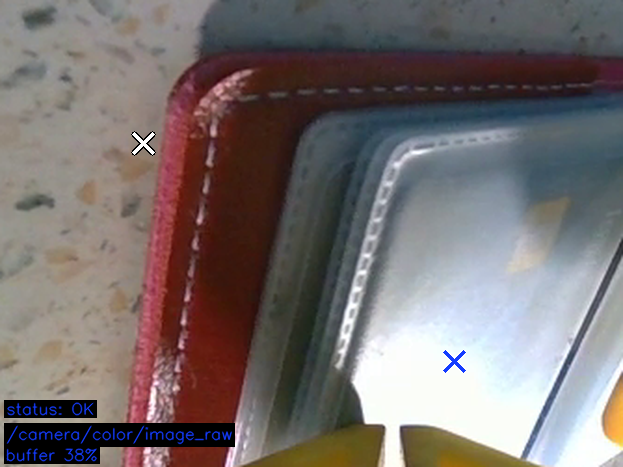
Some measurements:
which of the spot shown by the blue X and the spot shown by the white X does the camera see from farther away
The spot shown by the blue X
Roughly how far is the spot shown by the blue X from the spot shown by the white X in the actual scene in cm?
5.4 cm
